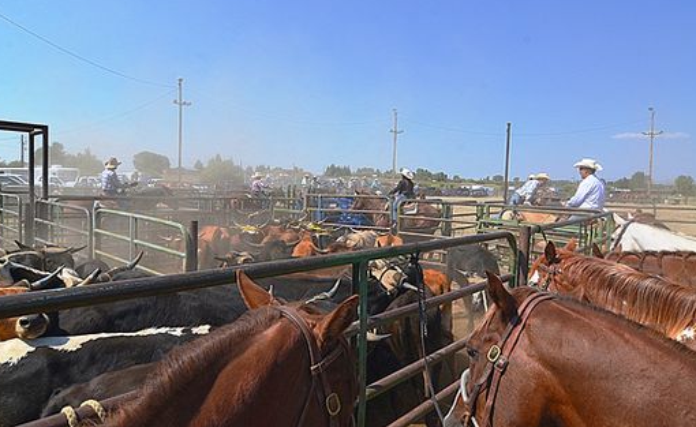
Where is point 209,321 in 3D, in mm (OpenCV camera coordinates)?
(-1007, 784, 4091)

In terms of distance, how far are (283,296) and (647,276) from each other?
297 cm

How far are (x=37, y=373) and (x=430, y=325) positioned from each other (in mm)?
3334

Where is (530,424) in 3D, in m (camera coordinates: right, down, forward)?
(0.64, 0.74, 1.98)

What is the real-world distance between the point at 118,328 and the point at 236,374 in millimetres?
2897

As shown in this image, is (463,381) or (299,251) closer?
(463,381)

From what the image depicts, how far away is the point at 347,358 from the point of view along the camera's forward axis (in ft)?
5.67

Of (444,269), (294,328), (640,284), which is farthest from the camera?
(444,269)

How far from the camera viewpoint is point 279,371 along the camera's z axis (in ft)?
4.99

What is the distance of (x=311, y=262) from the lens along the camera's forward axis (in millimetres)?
2281

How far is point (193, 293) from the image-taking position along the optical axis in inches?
177

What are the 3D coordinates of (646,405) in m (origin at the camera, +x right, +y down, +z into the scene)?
(0.93, 0.60, 1.76)

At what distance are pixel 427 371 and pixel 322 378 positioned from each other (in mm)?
1531

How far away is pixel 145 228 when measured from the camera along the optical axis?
11.4m

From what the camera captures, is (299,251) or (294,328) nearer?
(294,328)

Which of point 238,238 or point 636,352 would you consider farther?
point 238,238

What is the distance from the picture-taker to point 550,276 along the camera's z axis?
403cm

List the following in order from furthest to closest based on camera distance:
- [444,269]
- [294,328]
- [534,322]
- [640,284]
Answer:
1. [444,269]
2. [640,284]
3. [534,322]
4. [294,328]

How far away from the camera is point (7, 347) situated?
264 cm

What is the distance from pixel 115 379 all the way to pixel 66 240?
9064mm

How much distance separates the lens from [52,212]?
32.0 ft

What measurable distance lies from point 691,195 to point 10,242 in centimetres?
4424

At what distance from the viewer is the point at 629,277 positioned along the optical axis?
3139 millimetres
